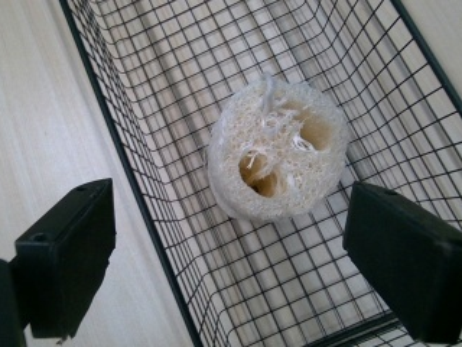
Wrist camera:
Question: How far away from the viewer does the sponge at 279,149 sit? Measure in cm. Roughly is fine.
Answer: 14 centimeters

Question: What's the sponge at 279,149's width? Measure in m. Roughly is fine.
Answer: 0.06 meters

